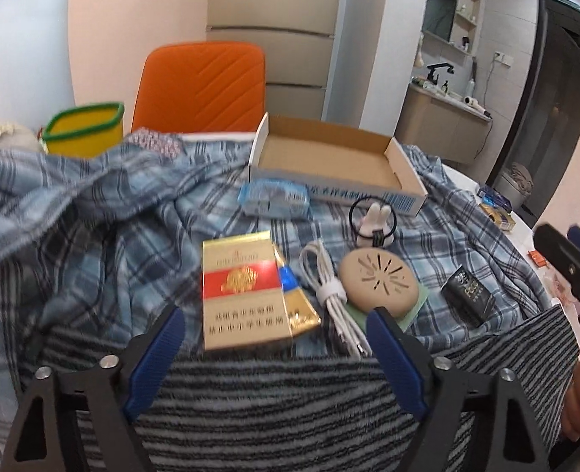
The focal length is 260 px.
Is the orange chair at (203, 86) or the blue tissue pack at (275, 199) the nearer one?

blue tissue pack

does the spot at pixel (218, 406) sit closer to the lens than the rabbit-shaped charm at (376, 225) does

Yes

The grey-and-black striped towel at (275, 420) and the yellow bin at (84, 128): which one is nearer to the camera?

grey-and-black striped towel

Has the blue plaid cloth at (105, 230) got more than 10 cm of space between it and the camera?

Yes

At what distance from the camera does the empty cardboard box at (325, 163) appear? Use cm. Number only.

39.8

